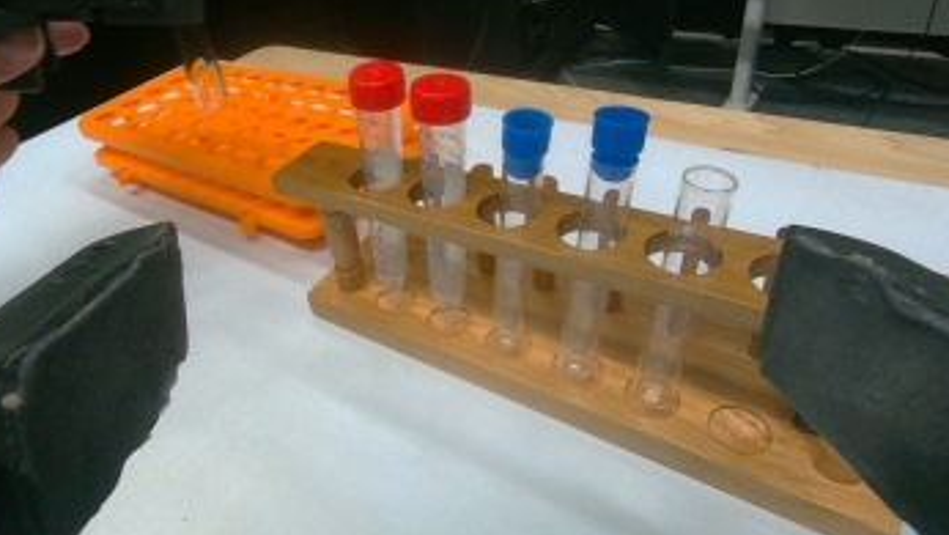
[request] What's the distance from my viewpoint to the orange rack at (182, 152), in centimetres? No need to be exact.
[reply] 38 centimetres
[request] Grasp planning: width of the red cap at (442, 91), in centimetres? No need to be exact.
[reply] 2 centimetres
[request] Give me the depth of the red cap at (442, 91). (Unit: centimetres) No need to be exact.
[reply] 20 centimetres
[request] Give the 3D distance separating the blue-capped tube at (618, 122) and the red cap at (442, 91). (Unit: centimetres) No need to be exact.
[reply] 6 centimetres
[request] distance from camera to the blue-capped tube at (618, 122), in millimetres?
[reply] 175 millimetres
